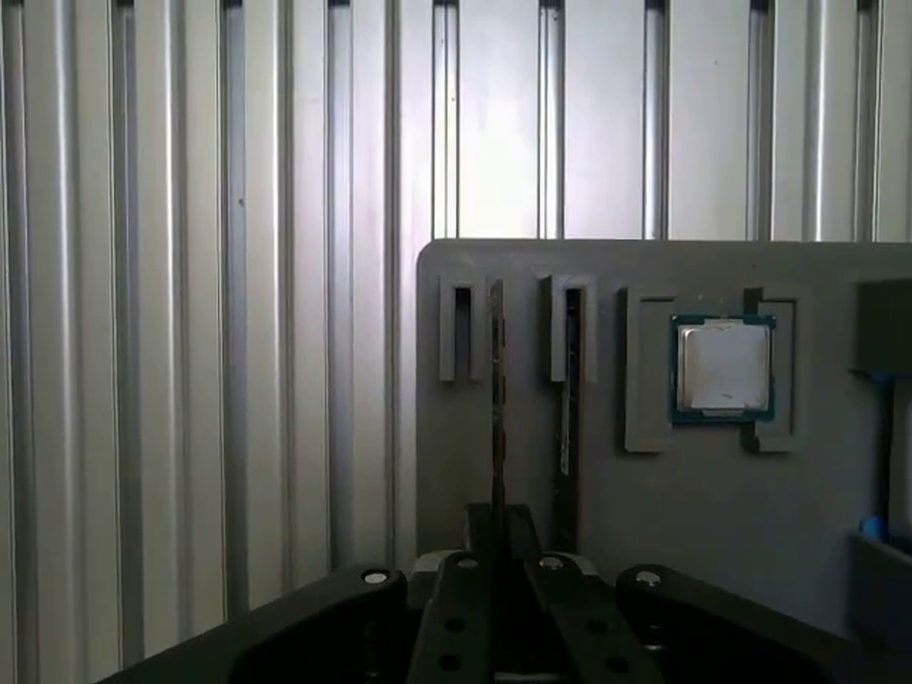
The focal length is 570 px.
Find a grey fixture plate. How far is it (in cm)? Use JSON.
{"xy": [751, 512], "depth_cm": 20.5}
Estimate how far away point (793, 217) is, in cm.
20.8
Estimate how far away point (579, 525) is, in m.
0.186
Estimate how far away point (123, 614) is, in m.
0.212
